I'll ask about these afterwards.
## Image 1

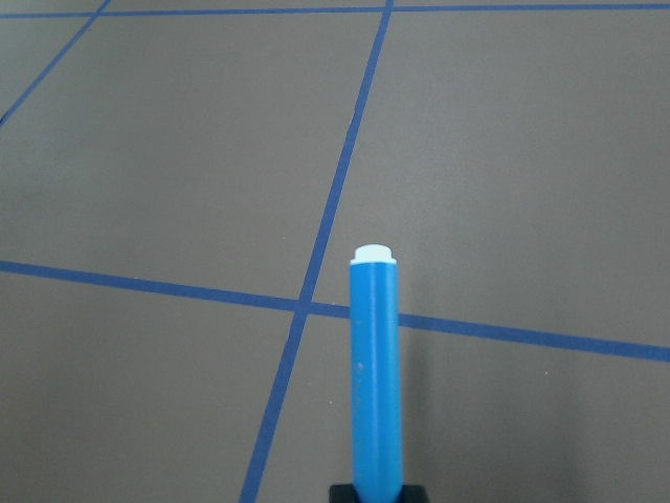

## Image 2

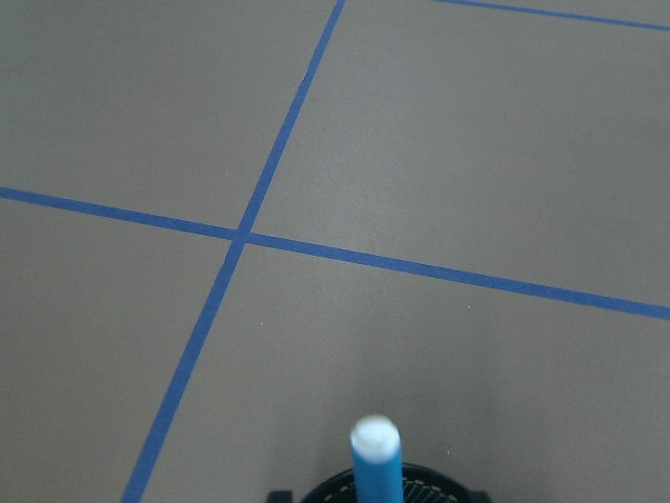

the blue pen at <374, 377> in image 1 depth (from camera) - 14.6 cm.
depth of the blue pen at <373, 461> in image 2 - 15.0 cm.
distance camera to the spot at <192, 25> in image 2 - 53.2 cm.
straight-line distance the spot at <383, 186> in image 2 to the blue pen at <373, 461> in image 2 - 27.5 cm.
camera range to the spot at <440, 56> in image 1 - 51.0 cm.
